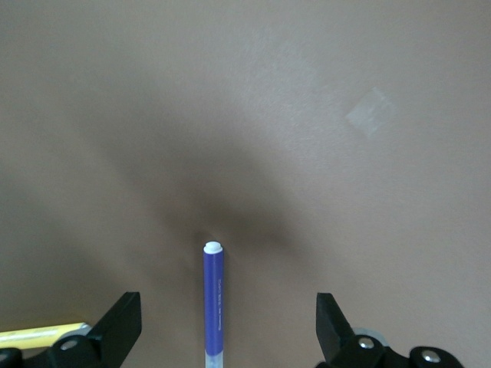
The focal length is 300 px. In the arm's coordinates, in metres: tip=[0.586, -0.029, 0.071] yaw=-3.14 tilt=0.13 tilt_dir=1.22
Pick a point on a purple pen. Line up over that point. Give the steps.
Purple pen: pixel (212, 251)
Going straight down, the gripper lands at: (239, 243)
Offset right in the image ≈ -0.021 m
Offset up in the image ≈ -0.003 m
Image right, in the arm's axes = (cos(yaw), sin(yaw)) = (cos(-3.14), sin(-3.14)) = (-1.000, -0.002)
Image up, in the arm's axes = (-sin(yaw), cos(yaw)) = (0.002, -1.000)
Move = offset right × image right + offset up × image up = -0.021 × (-1.000, -0.002) + (-0.003) × (0.002, -1.000) = (0.021, 0.003) m
Goal = tip + move = (0.586, -0.029) + (0.021, 0.003) = (0.607, -0.026) m
Distance to move = √(0.021² + 0.003²) = 0.021 m
Lined up to begin with (within 0.02 m)? 0.021 ≥ 0.02, so no
